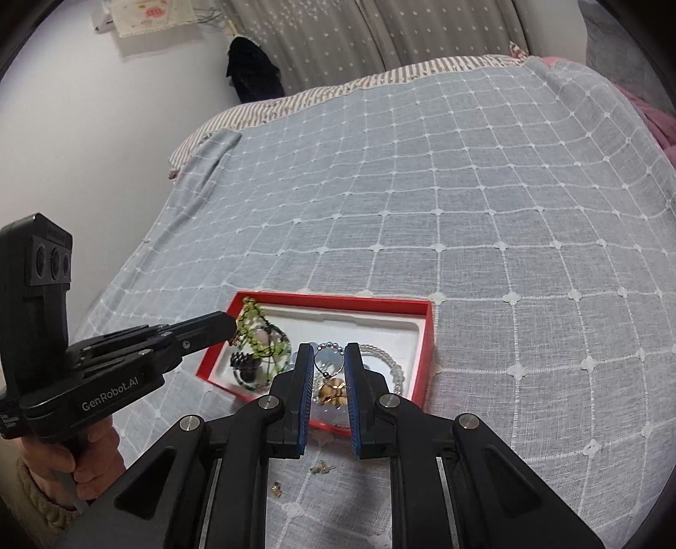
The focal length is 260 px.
Prompt: Of the point at (460, 240) and the point at (269, 401), which lies nearer to the camera?
Response: The point at (269, 401)

Prompt: Depth of the point at (267, 323) from the viewer? Roughly is fine.
Response: 218 mm

Prompt: What depth would a depth sensor at the camera report for the point at (412, 330)? Roughly is fine.
Response: 172 mm

Prompt: Which one is deeper in the image, the point at (258, 91) or the point at (315, 290)?
Response: The point at (258, 91)

Prompt: Could you estimate how far the point at (325, 256) is from the camera? Roughly is fine.
Response: 327 mm

Prompt: Measure how far the point at (267, 323) and the point at (269, 401) are from each other. Roughly is fine.
Response: 144 mm

